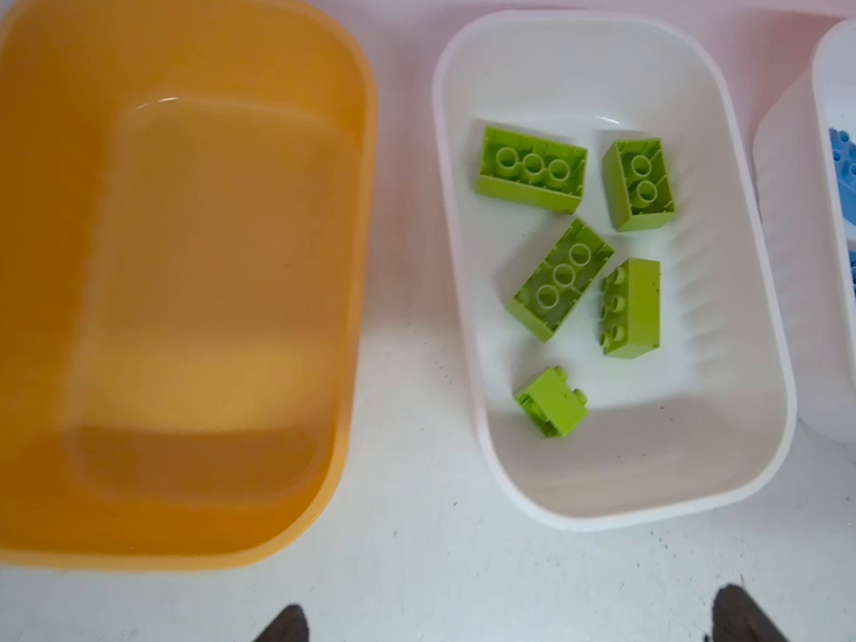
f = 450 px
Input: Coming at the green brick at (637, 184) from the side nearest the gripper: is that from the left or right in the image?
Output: left
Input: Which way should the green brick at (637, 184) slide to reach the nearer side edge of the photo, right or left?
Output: right
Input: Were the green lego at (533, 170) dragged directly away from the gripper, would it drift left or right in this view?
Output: right
